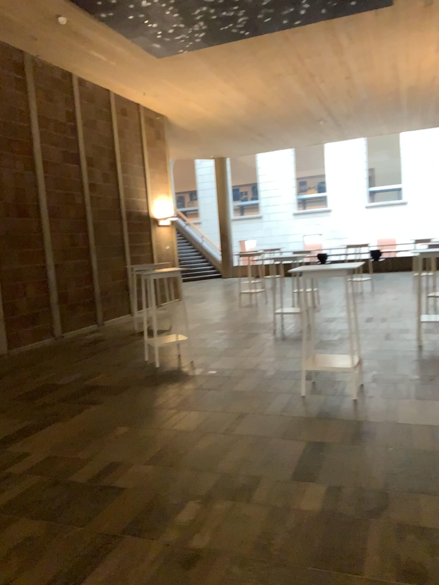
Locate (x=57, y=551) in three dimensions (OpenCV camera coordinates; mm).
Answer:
(-810, 1291, 2430)

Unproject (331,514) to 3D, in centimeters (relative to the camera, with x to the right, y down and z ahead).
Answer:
(58, 117, 255)

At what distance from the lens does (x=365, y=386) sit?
4582mm

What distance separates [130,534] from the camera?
2.52 meters

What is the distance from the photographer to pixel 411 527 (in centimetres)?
240

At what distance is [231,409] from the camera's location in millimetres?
4262

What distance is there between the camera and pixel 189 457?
11.0 ft

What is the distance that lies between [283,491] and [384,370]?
252 cm

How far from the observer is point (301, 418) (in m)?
3.94

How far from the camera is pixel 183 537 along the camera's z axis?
246 centimetres

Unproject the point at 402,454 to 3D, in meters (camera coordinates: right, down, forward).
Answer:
(1.18, 1.07, 3.19)

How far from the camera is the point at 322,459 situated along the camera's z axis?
10.4ft

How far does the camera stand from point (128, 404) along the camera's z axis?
15.0ft

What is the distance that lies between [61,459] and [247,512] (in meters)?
1.54
